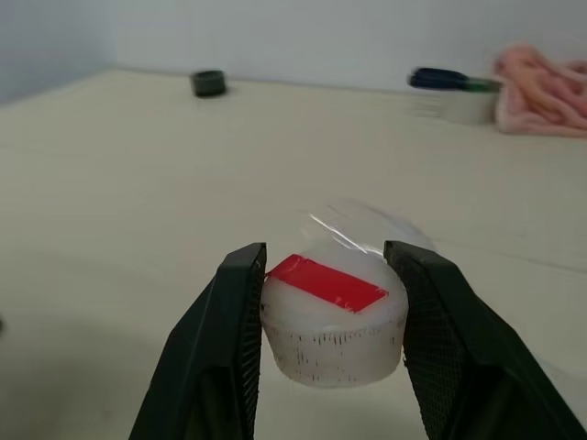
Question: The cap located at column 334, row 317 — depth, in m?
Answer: 0.075 m, roughly.

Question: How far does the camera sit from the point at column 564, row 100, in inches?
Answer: 17.4 in from the camera.

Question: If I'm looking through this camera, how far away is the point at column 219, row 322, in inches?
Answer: It's roughly 2.5 in from the lens.

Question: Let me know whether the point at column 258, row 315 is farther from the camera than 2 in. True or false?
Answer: True

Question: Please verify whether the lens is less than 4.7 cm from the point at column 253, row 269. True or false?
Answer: False

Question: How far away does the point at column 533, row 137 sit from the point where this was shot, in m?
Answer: The point at column 533, row 137 sits about 0.449 m away.

